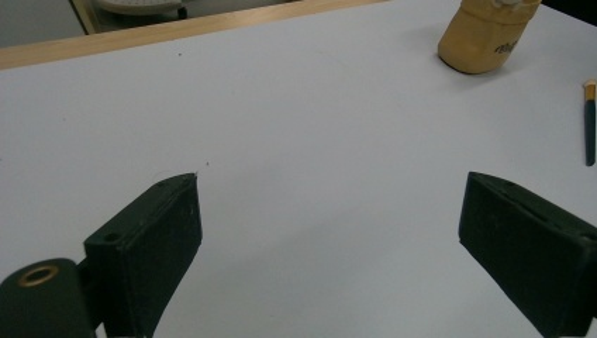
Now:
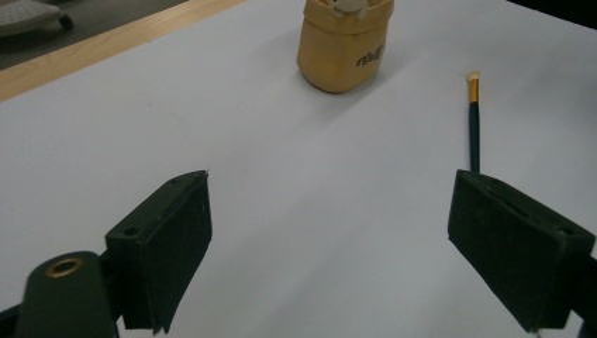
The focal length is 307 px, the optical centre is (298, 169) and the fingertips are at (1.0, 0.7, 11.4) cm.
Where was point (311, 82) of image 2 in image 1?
[448, 62]
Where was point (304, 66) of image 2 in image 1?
[446, 47]
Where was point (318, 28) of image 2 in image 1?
[472, 16]
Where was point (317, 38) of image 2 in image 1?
[468, 24]
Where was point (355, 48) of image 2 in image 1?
[498, 36]
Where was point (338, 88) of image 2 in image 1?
[473, 68]
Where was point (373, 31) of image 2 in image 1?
[517, 26]
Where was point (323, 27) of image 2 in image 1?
[477, 15]
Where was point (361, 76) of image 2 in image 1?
[493, 63]
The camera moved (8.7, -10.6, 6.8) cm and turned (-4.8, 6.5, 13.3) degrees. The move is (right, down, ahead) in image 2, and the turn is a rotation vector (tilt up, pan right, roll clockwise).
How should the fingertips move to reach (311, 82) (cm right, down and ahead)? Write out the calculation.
Same point in image 1: (448, 62)
Lens distortion: small
Corrected for the turn = (448, 62) rotated by (4.8, -6.5, -13.3) degrees = (381, 10)
Parallax in y = 10 - 82 = -72 px
Pixels from centre = 10 - 169 = -159 px
Depth = (focal length · move down - pixels from centre · move ahead) / parallax = (307 · (-10.6) - (-159) · 6.8) / (-72) = (-3254.2 - (-1081.2)) / (-72) = -2173 / (-72) = 30.2 cm
Right of the camera = (x - centre x) · depth / focal length = (311 - 298) · 30.2 / 307 = 1.3 cm
Down from the camera = (y - centre y) · depth / focal length = (82 - 169) · 30.2 / 307 = -8.6 cm
Offset = (right, down, depth) - fingertips = (1.3, -8.6, 30.2) - (1.0, 0.7, 11.4) = (0.3, -9.3, 18.8) cm
Would the fingertips close on that exact spot? no
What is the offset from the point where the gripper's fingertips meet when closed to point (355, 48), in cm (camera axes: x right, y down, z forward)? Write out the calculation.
Same point in image 1: (498, 36)
Lens distortion: small
Corrected for the turn = (498, 36) rotated by (4.8, -6.5, -13.3) degrees = (422, -25)
Parallax in y = -25 - 48 = -73 px
Pixels from centre = -25 - 169 = -194 px
Depth = (focal length · move down - pixels from centre · move ahead) / parallax = (307 · (-10.6) - (-194) · 6.8) / (-73) = (-3254.2 - (-1319.2)) / (-73) = -1935 / (-73) = 26.5 cm
Right of the camera = (x - centre x) · depth / focal length = (355 - 298) · 26.5 / 307 = 4.9 cm
Down from the camera = (y - centre y) · depth / focal length = (48 - 169) · 26.5 / 307 = -10.4 cm
Offset = (right, down, depth) - fingertips = (4.9, -10.4, 26.5) - (1.0, 0.7, 11.4) = (3.9, -11.1, 15.1) cm
Would the fingertips close on that exact spot? no
